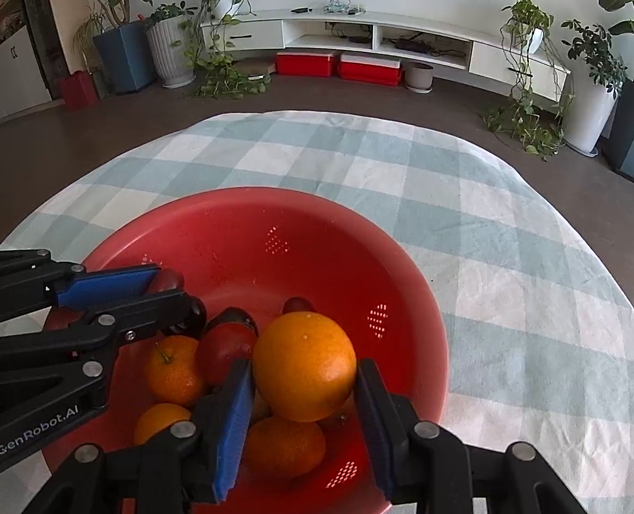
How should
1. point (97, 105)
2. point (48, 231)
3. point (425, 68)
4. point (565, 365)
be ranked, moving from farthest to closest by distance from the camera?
1. point (97, 105)
2. point (425, 68)
3. point (48, 231)
4. point (565, 365)

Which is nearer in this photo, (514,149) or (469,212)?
(469,212)

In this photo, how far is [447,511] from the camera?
0.048 metres

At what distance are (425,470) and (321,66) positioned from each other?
6.759ft

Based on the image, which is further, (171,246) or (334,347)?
(171,246)

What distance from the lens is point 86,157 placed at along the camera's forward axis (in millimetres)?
1405

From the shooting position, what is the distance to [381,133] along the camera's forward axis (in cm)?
35.6

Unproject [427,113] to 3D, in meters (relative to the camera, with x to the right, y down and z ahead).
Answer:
(0.552, -0.723, 1.493)

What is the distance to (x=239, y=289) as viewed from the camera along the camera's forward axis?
0.209 m

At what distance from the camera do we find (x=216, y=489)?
0.061m

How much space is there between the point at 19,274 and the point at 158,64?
2272 mm

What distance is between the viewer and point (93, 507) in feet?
0.139

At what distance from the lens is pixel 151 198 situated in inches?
11.27

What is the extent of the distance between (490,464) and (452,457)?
1.4 centimetres

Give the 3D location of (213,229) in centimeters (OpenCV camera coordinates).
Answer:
(-6.3, -1.8, 19.7)

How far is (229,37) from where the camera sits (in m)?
1.578

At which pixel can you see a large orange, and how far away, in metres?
(305, 367), 0.103 metres

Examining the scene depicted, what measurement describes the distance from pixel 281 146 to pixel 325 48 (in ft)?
5.416
